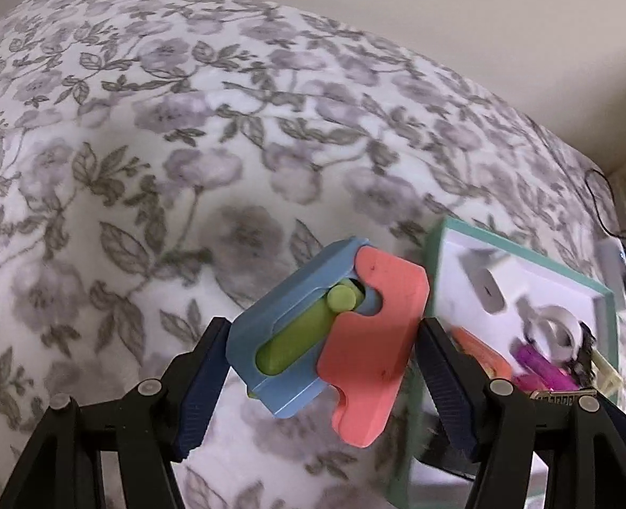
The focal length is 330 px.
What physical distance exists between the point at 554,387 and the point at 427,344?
0.231 m

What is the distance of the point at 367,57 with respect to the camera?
0.366 metres

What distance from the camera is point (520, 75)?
0.396 metres

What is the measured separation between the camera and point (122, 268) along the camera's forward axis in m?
0.207

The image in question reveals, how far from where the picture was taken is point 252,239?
239 mm

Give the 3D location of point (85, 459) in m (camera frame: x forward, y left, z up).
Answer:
(0.056, 0.059, -0.054)

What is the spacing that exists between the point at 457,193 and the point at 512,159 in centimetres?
14.9

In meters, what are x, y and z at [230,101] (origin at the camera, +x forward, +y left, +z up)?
(0.276, 0.079, 0.143)

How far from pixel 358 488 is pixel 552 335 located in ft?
0.760

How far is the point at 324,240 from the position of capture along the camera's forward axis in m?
0.252

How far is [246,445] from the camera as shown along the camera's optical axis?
18.3 centimetres

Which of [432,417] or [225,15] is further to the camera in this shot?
[225,15]

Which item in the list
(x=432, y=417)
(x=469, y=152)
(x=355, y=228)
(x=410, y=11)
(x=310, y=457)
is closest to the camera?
(x=310, y=457)

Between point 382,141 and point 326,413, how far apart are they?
250 millimetres

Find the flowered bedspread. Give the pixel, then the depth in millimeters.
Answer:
(110, 171), 229 millimeters

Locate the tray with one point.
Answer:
[445, 236]

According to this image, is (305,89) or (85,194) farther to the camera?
(305,89)

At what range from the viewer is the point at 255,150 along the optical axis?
26.9cm

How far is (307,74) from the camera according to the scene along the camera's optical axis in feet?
1.060
